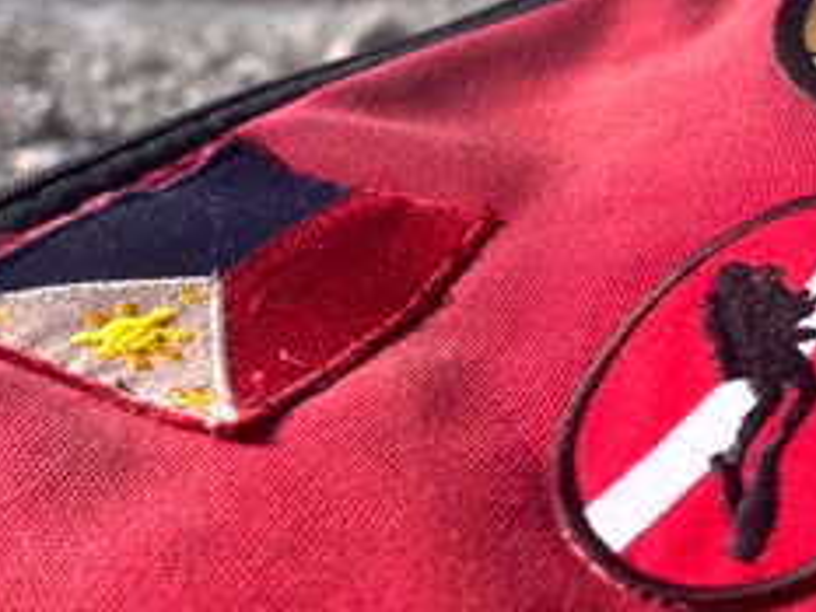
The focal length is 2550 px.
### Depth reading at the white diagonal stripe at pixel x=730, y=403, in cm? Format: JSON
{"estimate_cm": 37.5}

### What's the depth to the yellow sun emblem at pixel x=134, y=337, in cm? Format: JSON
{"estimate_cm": 41.7}

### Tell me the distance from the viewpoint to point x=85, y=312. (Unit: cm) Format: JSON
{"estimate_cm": 42.4}

